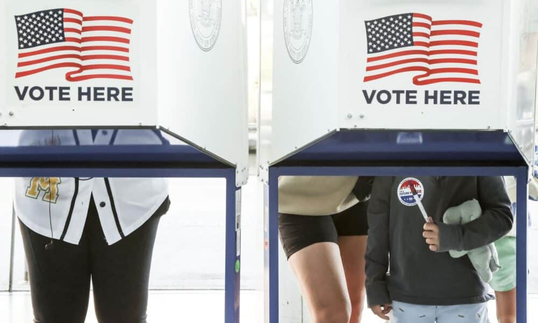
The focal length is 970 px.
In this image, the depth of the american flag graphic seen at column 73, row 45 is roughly 2.2 meters.
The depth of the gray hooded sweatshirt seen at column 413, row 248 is 2.8 meters.
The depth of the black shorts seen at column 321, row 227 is 2.9 meters.
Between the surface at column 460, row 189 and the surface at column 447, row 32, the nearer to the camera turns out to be the surface at column 447, row 32.
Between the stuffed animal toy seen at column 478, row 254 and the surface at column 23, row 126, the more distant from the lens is the stuffed animal toy seen at column 478, row 254.
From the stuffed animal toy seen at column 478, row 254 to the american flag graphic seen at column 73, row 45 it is 1.3 meters.
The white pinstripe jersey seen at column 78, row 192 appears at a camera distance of 2.8 meters.
